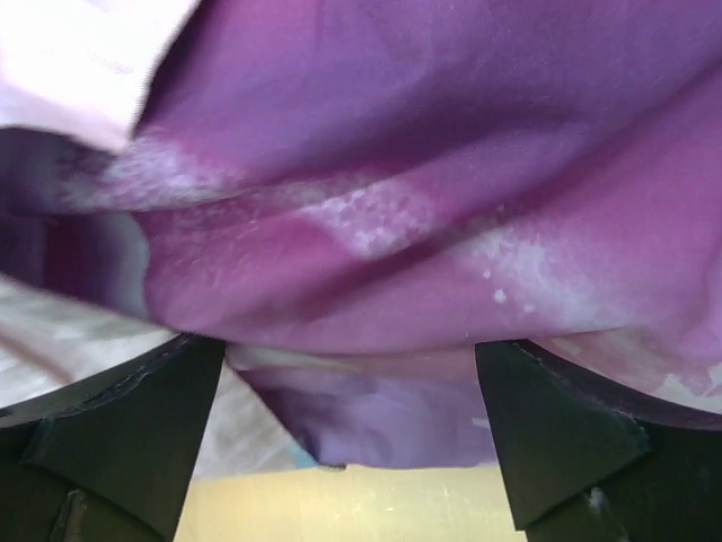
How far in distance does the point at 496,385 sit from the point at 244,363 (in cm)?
7.8

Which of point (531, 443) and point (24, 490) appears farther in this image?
point (531, 443)

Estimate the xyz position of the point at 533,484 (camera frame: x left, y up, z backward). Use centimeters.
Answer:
(-3.8, -4.8, -10.0)

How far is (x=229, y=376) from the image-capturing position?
14.3cm

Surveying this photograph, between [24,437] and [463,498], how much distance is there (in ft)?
0.737

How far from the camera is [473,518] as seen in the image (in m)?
0.234

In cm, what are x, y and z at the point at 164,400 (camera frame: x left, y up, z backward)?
(4.7, -3.0, -10.5)

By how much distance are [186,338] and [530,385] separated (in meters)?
0.091

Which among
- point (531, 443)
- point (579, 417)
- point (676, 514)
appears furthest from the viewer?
point (531, 443)

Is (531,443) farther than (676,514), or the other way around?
(531,443)

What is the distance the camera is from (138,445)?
0.093 meters

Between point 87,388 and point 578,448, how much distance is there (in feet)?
0.311

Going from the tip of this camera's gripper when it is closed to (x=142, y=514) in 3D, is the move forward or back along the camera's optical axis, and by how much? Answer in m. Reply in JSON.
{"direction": "back", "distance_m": 0.054}

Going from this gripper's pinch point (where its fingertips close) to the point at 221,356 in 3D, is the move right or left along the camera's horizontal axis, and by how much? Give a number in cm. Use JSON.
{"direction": "left", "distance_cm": 4.0}

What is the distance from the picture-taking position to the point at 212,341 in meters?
0.135

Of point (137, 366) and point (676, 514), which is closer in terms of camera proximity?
point (676, 514)

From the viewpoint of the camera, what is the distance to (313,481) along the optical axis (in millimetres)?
281

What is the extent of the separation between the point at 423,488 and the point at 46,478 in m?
0.218

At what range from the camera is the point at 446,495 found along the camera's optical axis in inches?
9.52

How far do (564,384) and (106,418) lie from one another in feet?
0.292

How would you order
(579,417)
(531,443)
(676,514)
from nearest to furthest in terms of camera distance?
(676,514) → (579,417) → (531,443)

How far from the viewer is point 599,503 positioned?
0.071 metres

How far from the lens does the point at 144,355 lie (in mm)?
110

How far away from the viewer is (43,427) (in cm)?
6.8

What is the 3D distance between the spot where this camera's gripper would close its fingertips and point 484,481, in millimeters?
140

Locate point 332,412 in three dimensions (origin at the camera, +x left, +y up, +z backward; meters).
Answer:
(0.011, -0.047, -0.152)

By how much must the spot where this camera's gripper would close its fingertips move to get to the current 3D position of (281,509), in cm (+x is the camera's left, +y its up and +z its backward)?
(4.8, -13.5, -14.1)
